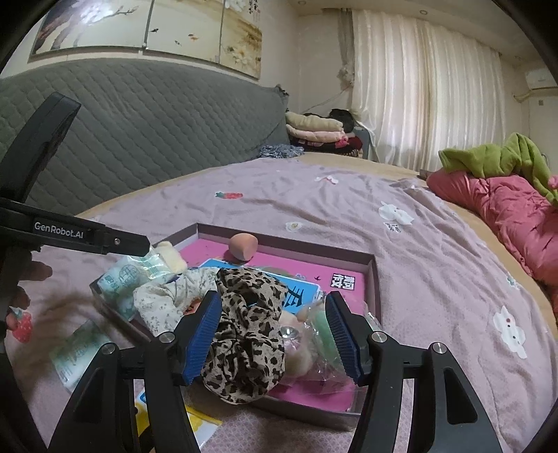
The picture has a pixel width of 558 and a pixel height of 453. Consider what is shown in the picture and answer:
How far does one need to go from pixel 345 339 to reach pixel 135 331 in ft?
0.543

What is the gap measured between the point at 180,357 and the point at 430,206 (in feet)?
2.168

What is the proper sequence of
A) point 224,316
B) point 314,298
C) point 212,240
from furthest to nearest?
point 212,240, point 314,298, point 224,316

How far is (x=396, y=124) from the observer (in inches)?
79.89

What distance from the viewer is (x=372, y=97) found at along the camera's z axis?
199.1cm

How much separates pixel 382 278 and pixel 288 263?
135 millimetres

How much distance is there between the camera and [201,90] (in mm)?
818

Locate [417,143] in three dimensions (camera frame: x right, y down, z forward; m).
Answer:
(1.707, -1.153, 1.991)

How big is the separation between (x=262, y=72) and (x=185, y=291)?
2077 mm

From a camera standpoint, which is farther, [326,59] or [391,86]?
[326,59]

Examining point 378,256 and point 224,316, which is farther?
point 378,256

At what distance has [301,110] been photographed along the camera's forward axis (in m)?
2.361

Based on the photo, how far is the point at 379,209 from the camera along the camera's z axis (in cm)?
48.0

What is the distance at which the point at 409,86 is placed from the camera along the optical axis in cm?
169.5

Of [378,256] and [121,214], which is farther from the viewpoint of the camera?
[121,214]

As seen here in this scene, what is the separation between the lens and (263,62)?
1.510m

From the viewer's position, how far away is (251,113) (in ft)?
3.978

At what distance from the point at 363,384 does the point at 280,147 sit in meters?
1.503

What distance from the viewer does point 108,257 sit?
288mm

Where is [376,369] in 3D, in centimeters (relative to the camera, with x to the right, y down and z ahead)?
(3.4, 4.5, 5.8)

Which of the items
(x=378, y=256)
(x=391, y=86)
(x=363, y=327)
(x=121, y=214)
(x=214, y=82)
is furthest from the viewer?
(x=391, y=86)

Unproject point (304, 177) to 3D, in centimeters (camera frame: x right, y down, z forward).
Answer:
(10.0, -21.4, 72.4)

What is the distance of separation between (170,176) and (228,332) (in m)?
0.818
